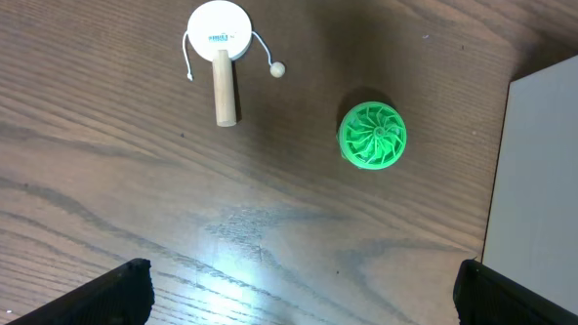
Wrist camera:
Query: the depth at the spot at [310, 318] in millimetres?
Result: 254
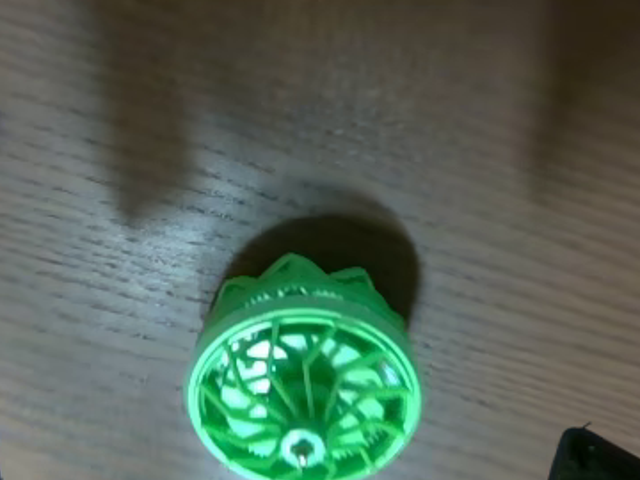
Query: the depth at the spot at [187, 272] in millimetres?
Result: 135
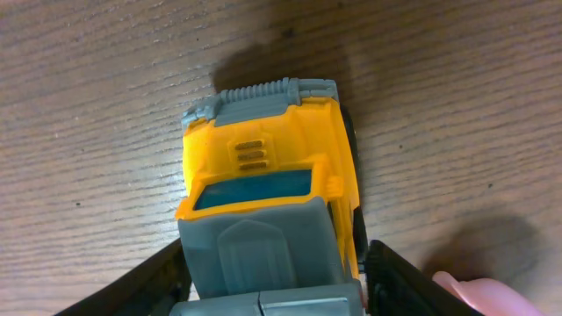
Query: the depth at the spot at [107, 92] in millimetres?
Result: 126
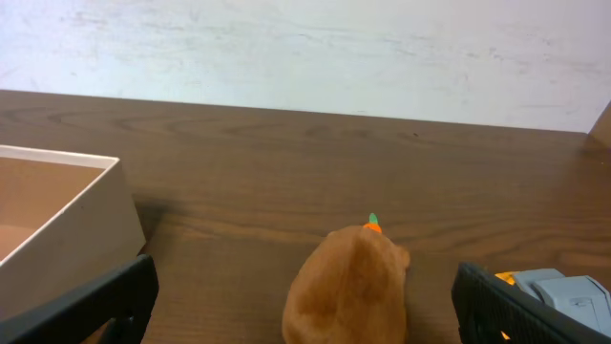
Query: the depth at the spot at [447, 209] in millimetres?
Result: 387
